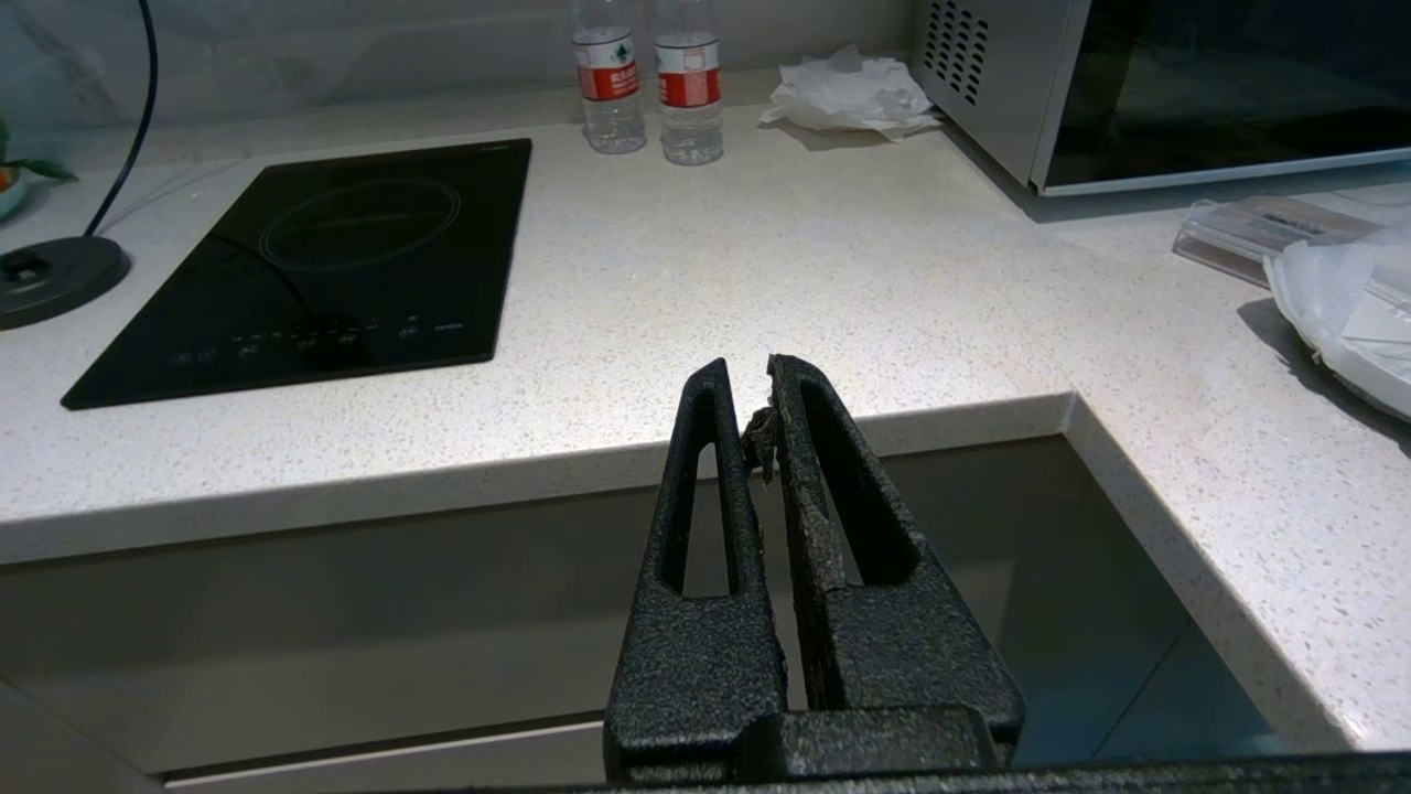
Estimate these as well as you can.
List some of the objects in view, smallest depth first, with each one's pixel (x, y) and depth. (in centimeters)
crumpled white plastic bag: [1350, 303]; 45.5 cm
silver microwave oven: [1069, 97]; 55.0 cm
clear plastic box: [1235, 238]; 55.4 cm
black round lamp base: [41, 281]; 60.9 cm
black induction cooktop: [319, 270]; 62.1 cm
clear plastic water bottle: [687, 42]; 68.7 cm
clear plastic water bottle: [604, 50]; 72.5 cm
crumpled white plastic bag: [846, 89]; 81.1 cm

